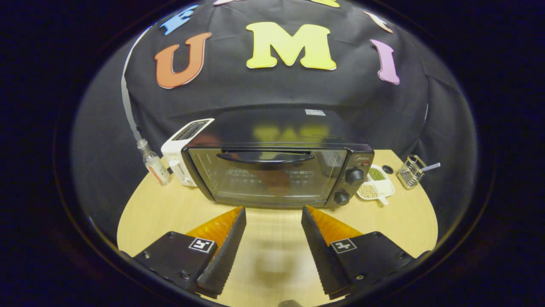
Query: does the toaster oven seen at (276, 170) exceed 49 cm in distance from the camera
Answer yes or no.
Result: No
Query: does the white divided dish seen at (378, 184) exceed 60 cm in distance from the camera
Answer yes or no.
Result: No
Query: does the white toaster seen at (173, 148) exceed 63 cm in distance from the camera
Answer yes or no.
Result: No
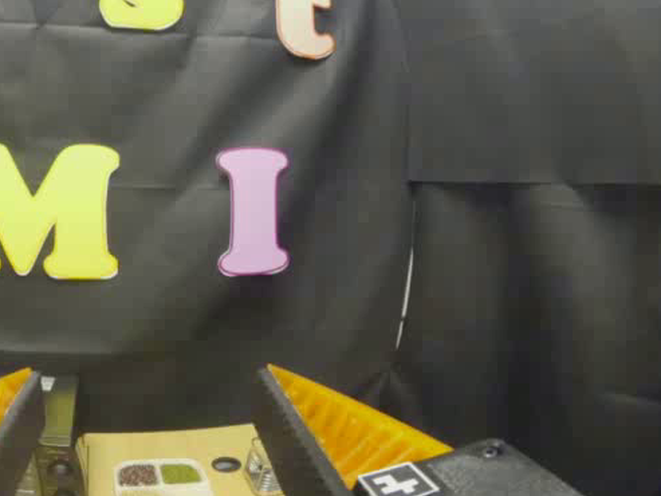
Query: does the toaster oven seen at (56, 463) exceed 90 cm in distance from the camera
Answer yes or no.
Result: No
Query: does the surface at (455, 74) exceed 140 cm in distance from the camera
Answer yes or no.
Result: No
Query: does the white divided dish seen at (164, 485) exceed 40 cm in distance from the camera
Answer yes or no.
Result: Yes
